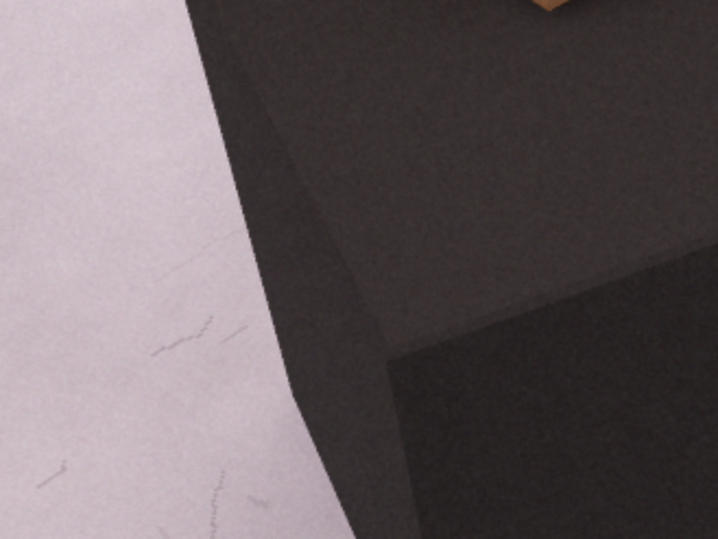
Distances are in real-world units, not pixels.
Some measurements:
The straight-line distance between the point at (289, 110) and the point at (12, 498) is 0.12 m.
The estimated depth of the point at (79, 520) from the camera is 0.26 m.
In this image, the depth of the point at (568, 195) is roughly 0.16 m.
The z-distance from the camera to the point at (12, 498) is 0.27 m.
